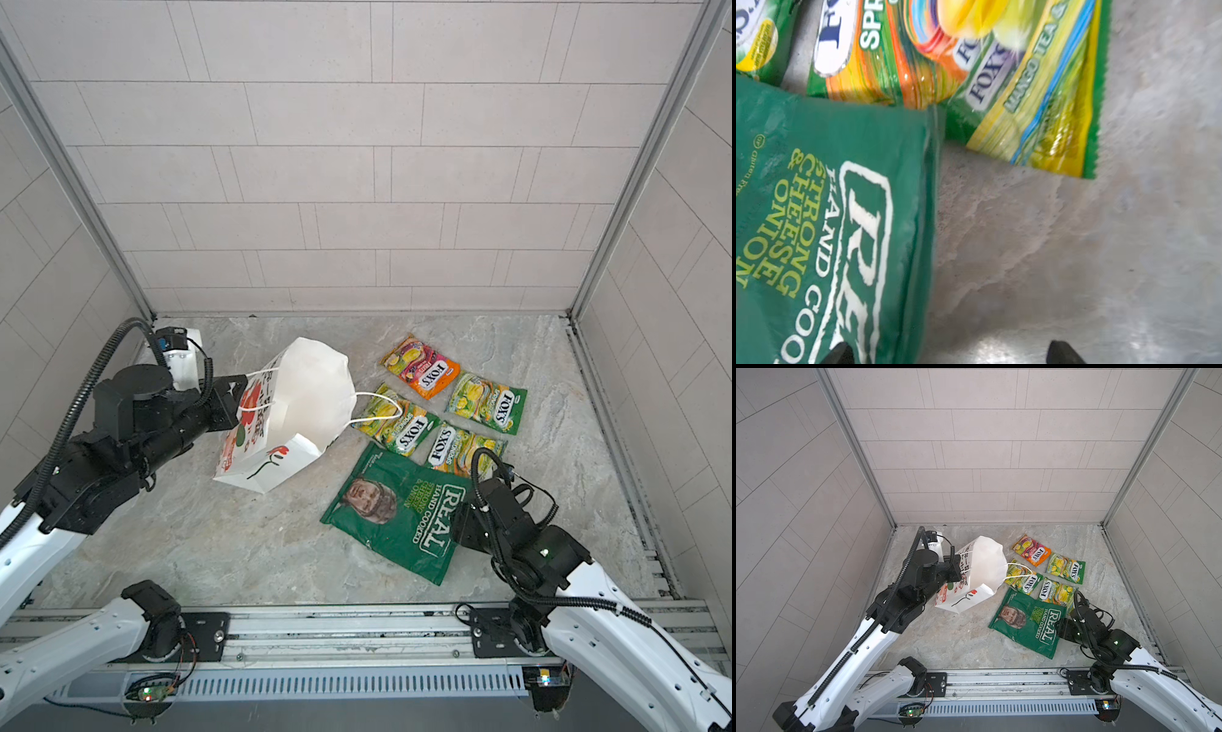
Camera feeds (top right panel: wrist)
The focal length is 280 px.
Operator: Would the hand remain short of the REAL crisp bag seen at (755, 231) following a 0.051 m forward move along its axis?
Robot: yep
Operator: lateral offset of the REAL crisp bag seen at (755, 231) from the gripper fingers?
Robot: I need to move sideways to line up with the REAL crisp bag seen at (755, 231), and the move is 10.1 cm to the left.
